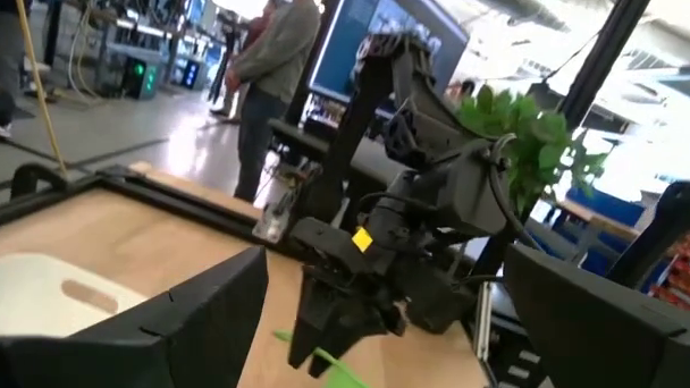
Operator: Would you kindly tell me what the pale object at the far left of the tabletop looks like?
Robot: It looks like a white cutting board with a slot-shaped handle hole.
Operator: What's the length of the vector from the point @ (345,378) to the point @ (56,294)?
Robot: Straight line: 0.3 m.
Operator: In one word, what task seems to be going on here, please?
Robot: Grasping
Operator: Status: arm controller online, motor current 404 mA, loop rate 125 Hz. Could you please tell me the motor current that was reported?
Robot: 404 mA
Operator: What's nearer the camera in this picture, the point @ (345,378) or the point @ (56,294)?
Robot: The point @ (56,294) is closer to the camera.
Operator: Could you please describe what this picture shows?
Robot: A black robot arm reaches down to a wooden tabletop in a busy workshop or lab, seen between the dark jaws of another gripper, with people, screens and a leafy plant in the background.
